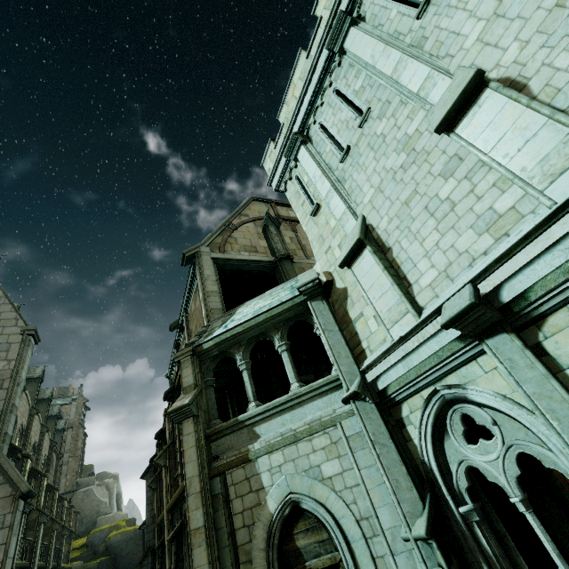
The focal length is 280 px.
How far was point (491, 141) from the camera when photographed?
4.40 m

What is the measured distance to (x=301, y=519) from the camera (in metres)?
6.25

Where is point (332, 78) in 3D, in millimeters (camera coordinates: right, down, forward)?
(1555, -6607, 9133)

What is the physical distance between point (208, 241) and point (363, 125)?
361 inches

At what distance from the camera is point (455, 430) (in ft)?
17.8

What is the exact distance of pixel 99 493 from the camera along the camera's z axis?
142ft

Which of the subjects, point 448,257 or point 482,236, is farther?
point 448,257

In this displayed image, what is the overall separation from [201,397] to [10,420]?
8504 mm

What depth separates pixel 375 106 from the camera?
7496mm

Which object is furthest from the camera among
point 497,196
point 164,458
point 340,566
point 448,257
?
point 164,458

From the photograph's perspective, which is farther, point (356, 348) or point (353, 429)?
point (356, 348)

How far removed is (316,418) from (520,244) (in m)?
5.52

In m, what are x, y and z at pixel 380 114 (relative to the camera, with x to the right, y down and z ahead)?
(2.47, -4.36, 7.29)

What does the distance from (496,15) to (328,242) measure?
226 inches

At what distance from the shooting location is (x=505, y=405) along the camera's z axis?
455cm

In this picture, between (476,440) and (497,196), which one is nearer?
(497,196)

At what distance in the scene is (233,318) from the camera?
402 inches

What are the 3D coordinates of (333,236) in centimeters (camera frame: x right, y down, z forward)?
(153, -147, 880)

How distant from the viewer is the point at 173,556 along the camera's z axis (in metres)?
7.89

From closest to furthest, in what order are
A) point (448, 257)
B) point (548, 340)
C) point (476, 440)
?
point (548, 340) → point (448, 257) → point (476, 440)

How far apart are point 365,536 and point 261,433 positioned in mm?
3096

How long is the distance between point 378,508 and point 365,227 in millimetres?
6197

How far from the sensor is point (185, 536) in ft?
26.3
